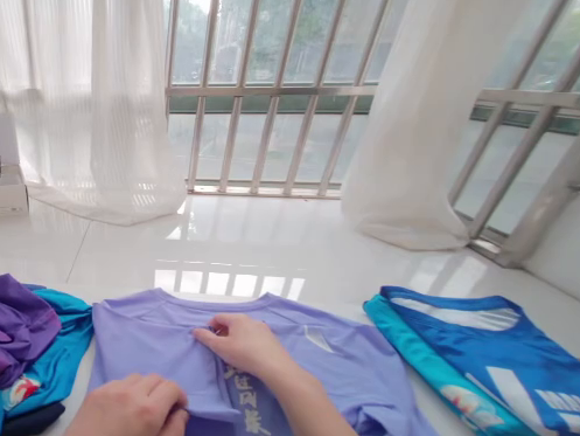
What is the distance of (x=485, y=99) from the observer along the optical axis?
106.5cm

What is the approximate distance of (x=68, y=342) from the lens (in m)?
0.418

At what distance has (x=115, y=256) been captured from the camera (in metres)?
1.234

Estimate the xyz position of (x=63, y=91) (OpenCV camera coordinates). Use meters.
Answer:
(-0.559, -0.458, 0.833)

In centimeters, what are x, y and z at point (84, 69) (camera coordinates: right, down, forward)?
(-47.6, -51.4, 80.4)

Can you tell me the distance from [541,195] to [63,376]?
1.008 meters

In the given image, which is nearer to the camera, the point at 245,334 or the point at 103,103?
the point at 245,334

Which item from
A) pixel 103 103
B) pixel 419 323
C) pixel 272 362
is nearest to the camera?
pixel 272 362

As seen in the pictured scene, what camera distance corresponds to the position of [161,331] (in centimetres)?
49.5

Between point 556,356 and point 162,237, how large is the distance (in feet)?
3.089

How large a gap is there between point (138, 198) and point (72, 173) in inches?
9.21

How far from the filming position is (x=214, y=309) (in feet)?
1.881

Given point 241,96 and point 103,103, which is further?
point 241,96

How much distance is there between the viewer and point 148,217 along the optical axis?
990 mm

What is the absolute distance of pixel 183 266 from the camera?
1.405m

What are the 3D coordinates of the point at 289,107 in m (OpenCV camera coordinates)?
(0.009, -0.411, 1.137)

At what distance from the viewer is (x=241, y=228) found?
1362mm

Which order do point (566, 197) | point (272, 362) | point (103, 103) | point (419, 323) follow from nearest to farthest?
point (272, 362), point (419, 323), point (103, 103), point (566, 197)

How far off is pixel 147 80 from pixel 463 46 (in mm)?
672

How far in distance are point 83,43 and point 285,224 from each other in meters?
0.975

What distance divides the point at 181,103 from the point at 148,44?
0.759 ft

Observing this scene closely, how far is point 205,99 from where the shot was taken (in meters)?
1.036
